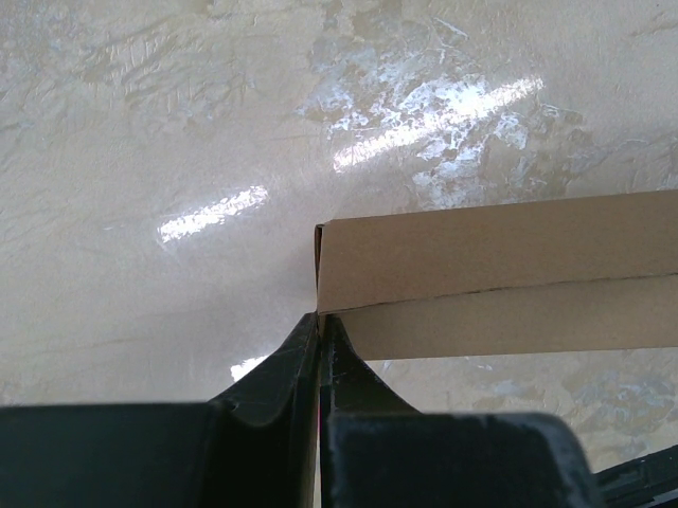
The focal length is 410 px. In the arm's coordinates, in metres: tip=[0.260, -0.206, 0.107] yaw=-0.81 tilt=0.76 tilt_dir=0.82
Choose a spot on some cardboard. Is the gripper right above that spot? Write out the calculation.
Cardboard: at (566, 274)
Going straight down, the gripper lands at: (338, 286)
Gap right in the picture ≈ 0.076 m
Gap up in the picture ≈ 0.022 m
Picture right, in the arm's axes = (cos(yaw), sin(yaw)) = (cos(-0.81), sin(-0.81)) = (0.689, -0.724)
Picture up, in the arm's axes = (-sin(yaw), cos(yaw)) = (0.724, 0.689)
Move = gap right × picture right + gap up × picture up = 0.076 × (0.689, -0.724) + 0.022 × (0.724, 0.689) = (0.068, -0.040) m
Goal = tip + move = (0.260, -0.206) + (0.068, -0.040) = (0.328, -0.246) m
Length of the move = √(0.068² + (-0.040)²) = 0.079 m
Lined up (within 0.02 m)? 0.079 ≥ 0.02, so no
